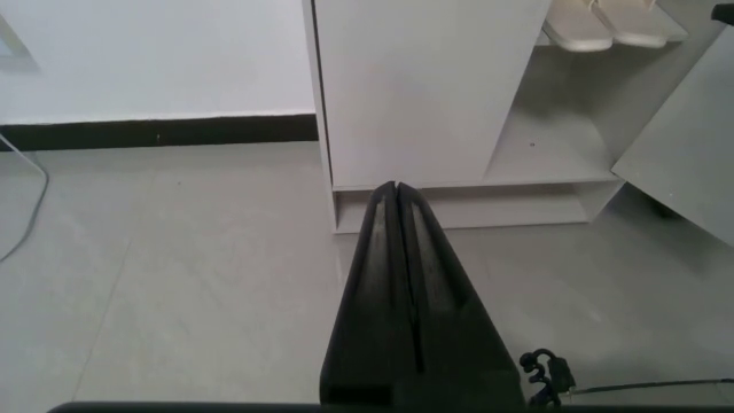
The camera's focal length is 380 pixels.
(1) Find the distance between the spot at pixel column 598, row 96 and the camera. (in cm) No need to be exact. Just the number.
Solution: 57
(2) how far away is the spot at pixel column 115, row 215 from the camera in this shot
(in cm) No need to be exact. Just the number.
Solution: 64
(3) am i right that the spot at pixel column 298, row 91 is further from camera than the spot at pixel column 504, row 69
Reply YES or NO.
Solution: YES.
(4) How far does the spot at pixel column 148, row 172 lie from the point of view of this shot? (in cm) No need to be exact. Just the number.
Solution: 69
